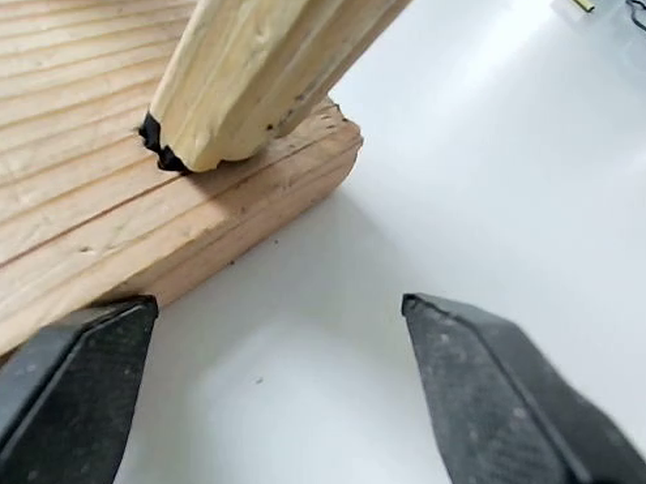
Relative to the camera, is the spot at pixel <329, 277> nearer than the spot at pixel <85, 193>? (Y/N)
N

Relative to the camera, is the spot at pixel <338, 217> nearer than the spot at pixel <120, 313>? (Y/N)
N

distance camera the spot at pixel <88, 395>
2.5 inches, roughly.

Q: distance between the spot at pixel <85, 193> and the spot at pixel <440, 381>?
~3.4 inches

